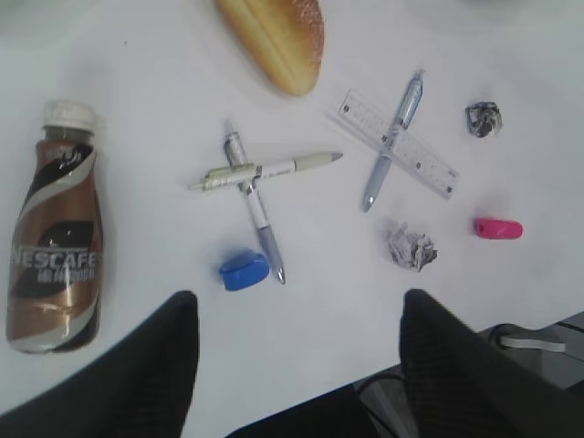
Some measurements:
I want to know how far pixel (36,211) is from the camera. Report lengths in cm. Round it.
Depth: 29 centimeters.
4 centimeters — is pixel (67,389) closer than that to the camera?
No
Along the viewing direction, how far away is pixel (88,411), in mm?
Its depth is about 68 millimeters.
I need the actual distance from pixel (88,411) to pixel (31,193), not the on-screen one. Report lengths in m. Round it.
Roughly 0.27 meters in a straight line.
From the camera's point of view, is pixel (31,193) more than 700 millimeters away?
No
